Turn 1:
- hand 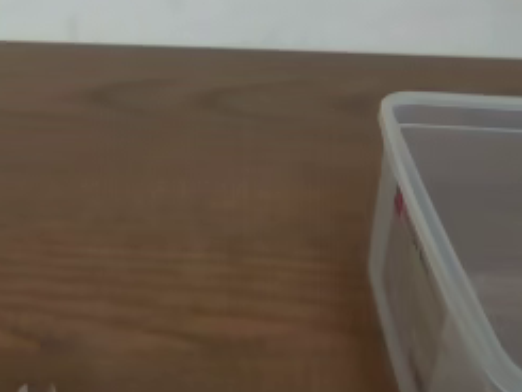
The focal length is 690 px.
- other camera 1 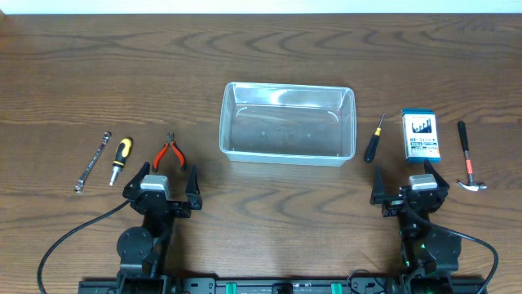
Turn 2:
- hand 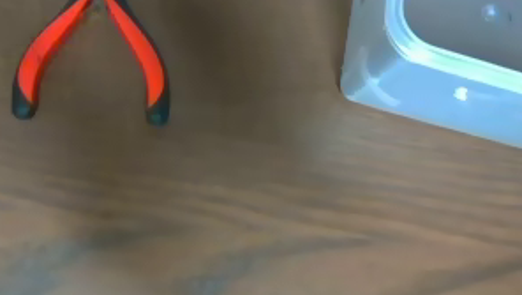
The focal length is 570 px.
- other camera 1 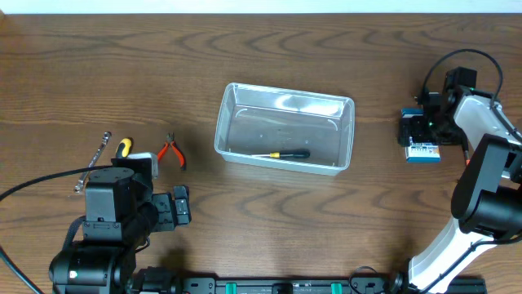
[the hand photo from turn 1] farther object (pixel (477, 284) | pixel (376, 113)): pixel (376, 113)
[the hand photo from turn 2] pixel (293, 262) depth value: 30.8 centimeters
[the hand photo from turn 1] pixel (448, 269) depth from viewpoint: 22.7 centimeters
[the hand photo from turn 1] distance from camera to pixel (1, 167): 42.4 centimeters
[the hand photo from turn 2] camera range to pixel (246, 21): 33.6 centimeters
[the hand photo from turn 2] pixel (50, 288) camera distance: 27.8 centimeters
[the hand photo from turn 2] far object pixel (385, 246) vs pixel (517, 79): pixel (385, 246)
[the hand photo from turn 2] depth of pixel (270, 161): 31.9 centimeters
